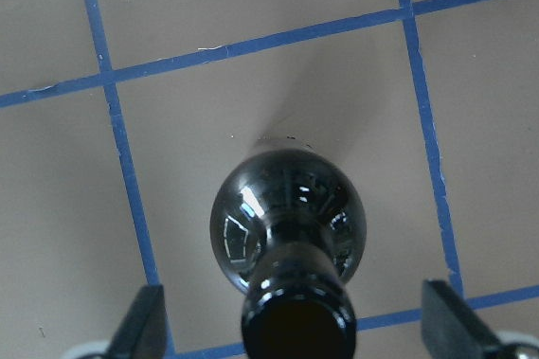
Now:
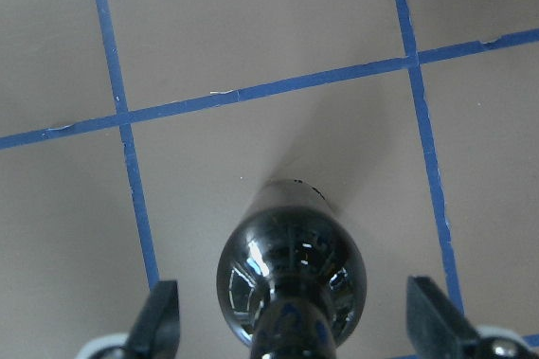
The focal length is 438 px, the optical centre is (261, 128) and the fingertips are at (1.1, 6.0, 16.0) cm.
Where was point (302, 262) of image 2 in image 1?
[301, 200]
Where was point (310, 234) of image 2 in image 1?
[307, 176]
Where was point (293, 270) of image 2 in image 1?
[290, 209]
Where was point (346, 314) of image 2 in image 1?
[344, 258]
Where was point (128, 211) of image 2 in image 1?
[116, 174]
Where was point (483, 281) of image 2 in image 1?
[478, 235]
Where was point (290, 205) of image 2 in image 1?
[284, 148]
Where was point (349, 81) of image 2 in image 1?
[341, 35]
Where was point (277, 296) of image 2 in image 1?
[274, 238]
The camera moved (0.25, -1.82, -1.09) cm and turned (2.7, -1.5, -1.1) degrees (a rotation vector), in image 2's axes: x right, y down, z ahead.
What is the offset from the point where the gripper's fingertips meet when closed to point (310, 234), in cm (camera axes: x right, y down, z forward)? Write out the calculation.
Same point in image 1: (307, 176)
Lens distortion: small
Without the rotation = (307, 176) rotated by (-2.7, 1.5, 1.1) degrees = (318, 198)
Parallax in y = 198 - 234 = -36 px
Pixels from centre = 198 - 128 = 70 px
Depth = (focal length * move down - pixels from centre * move ahead) / parallax = (438 * (-1.82) - 70 * (-1.09)) / (-36) = (-797.16 - (-76.3)) / (-36) = -720.86 / (-36) = 20.0 cm
Right of the camera = (x - centre x) * depth / focal length = (310 - 261) * 20.0 / 438 = 2.2 cm
Down from the camera = (y - centre y) * depth / focal length = (234 - 128) * 20.0 / 438 = 4.8 cm
Offset = (right, down, depth) - fingertips = (2.2, 4.8, 20.0) - (1.1, 6.0, 16.0) = (1.1, -1.2, 4.0) cm
Would closing now pinch that exact spot? no
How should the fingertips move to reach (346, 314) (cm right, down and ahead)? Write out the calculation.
Same point in image 1: (344, 258)
Lens distortion: small
Without the rotation = (344, 258) rotated by (-2.7, 1.5, 1.1) degrees = (355, 283)
Parallax in y = 283 - 314 = -31 px
Pixels from centre = 283 - 128 = 155 px
Depth = (focal length * move down - pixels from centre * move ahead) / parallax = (438 * (-1.82) - 155 * (-1.09)) / (-31) = (-797.16 - (-168.95)) / (-31) = -628.21 / (-31) = 20.3 cm
Right of the camera = (x - centre x) * depth / focal length = (346 - 261) * 20.3 / 438 = 3.9 cm
Down from the camera = (y - centre y) * depth / focal length = (314 - 128) * 20.3 / 438 = 8.6 cm
Offset = (right, down, depth) - fingertips = (3.9, 8.6, 20.3) - (1.1, 6.0, 16.0) = (2.8, 2.6, 4.3) cm
Would closing now pinch that exact spot? no
